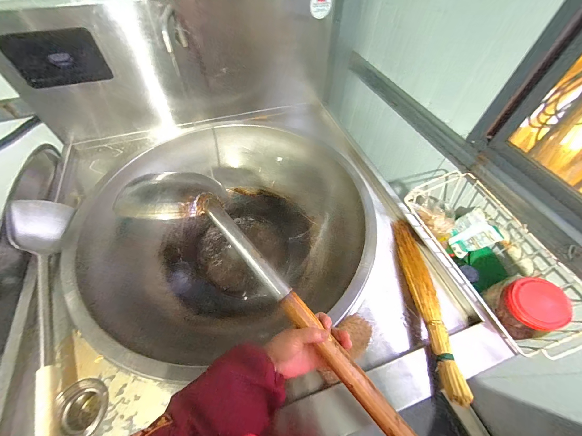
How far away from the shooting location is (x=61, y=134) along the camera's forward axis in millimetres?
929

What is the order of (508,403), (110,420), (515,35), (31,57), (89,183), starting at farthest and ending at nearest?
(508,403) > (89,183) > (31,57) > (515,35) > (110,420)

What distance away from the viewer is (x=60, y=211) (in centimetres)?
74.0

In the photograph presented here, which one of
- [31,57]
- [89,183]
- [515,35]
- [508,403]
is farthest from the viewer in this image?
[508,403]

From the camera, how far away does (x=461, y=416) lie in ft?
3.513

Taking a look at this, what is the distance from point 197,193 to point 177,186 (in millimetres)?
36

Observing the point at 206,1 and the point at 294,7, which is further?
the point at 294,7

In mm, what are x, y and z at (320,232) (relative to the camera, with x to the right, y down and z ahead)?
(105, 52, 877)

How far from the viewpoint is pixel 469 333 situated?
1.066m

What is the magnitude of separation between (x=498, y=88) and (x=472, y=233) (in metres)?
0.408

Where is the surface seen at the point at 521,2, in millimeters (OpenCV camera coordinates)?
(541, -505, 581)

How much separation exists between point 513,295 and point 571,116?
1.504ft

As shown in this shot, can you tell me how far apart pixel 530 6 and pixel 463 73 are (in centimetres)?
18.6

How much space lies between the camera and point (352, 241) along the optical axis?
30.29 inches

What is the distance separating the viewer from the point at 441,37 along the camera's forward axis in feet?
2.571

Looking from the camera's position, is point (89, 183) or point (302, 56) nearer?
point (89, 183)

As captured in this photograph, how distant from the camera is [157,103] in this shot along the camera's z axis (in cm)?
106.0

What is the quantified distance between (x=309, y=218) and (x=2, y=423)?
873mm

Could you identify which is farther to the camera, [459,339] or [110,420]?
[459,339]

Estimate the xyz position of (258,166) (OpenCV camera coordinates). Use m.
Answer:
(-0.138, -0.219, 1.053)

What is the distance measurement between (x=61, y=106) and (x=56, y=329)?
30.77 inches

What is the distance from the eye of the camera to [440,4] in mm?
766

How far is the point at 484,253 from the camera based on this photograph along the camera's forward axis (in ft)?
2.486
